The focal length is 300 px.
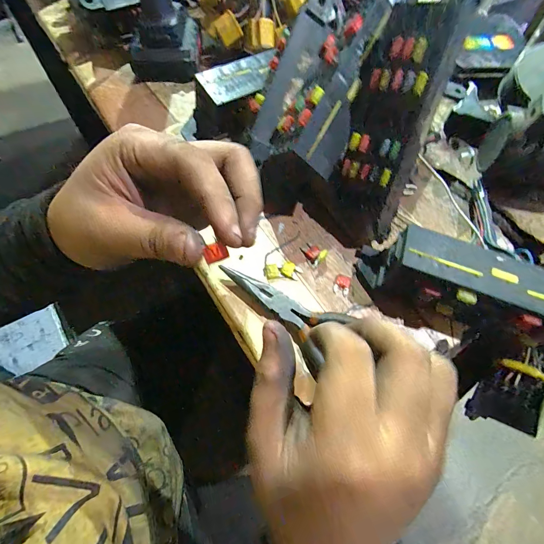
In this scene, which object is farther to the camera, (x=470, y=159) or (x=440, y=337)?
(x=470, y=159)

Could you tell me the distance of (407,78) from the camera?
203 millimetres

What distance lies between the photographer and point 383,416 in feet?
0.387

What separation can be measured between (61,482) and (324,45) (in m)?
0.374

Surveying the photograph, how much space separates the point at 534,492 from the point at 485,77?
1.125m

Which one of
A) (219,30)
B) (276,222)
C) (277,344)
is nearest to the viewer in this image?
(277,344)

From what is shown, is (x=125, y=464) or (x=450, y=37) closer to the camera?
(x=450, y=37)

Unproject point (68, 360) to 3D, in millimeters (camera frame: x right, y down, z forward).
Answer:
(-291, 127, 431)

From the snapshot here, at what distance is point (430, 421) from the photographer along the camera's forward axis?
126 mm

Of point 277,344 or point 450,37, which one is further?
point 450,37

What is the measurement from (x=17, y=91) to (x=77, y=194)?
226.4 centimetres

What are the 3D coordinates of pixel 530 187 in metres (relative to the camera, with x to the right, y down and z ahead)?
(0.244, -0.080, 0.285)

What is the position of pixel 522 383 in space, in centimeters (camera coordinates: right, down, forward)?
(22.1, 9.8, 26.7)

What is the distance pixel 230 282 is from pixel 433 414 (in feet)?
0.524

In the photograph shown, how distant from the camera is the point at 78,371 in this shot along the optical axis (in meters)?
0.414

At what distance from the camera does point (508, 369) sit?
0.277 m

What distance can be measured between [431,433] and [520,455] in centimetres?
119.1

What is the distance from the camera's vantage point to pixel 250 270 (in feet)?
0.802

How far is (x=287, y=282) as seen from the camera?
0.238 meters

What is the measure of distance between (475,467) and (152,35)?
134.2cm

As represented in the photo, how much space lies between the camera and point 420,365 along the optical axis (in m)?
0.122

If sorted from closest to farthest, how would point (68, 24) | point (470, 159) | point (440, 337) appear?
point (440, 337)
point (470, 159)
point (68, 24)

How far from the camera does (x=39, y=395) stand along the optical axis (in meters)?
0.284
